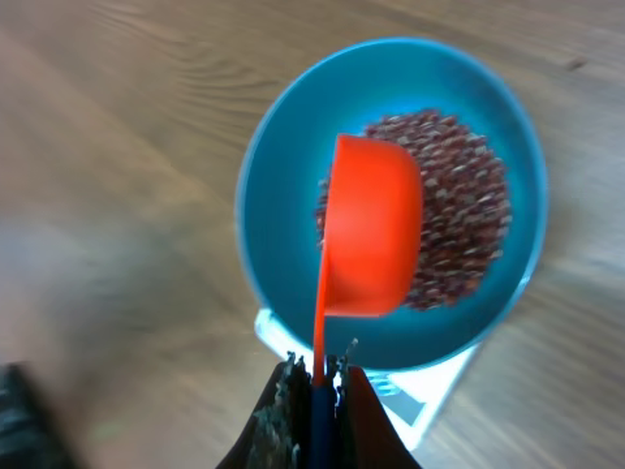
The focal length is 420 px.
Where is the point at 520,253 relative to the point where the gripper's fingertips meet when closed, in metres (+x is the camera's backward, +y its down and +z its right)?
(-0.112, -0.025, 0.100)

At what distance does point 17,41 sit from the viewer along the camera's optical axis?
0.643 m

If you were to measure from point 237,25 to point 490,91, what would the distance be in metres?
0.293

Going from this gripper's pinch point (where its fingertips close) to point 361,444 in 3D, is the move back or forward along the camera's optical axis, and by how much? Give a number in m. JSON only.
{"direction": "back", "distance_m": 0.035}

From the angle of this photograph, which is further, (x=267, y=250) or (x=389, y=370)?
(x=267, y=250)

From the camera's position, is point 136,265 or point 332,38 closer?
point 332,38

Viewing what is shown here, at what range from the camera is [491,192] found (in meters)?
0.228

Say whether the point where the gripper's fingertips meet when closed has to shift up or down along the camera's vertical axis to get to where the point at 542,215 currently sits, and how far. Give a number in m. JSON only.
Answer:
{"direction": "up", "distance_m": 0.042}

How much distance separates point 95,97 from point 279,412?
1.841ft

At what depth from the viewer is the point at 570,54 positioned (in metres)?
0.252

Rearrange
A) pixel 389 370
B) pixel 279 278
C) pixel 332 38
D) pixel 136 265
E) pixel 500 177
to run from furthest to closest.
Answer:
pixel 136 265 → pixel 332 38 → pixel 279 278 → pixel 500 177 → pixel 389 370

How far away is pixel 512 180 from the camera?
8.80 inches

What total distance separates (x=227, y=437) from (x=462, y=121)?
0.334 metres

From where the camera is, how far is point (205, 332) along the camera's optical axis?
409 millimetres

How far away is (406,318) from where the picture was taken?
25.3 centimetres

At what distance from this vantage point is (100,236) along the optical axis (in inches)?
19.92

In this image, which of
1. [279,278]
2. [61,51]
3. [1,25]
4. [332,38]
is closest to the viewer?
[279,278]

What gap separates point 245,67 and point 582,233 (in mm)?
312

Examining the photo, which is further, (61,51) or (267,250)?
(61,51)

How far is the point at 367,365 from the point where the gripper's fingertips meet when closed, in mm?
121

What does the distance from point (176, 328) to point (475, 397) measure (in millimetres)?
290

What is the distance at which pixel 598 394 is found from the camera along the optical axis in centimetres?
23.7

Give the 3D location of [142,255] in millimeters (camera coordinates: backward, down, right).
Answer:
(-464, 23, -182)

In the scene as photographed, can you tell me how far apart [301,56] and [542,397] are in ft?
1.034

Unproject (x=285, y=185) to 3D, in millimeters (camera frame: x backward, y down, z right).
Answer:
(-275, -32, -17)

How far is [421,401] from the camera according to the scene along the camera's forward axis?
0.274 meters

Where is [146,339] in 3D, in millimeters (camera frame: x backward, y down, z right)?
(-454, 111, -175)
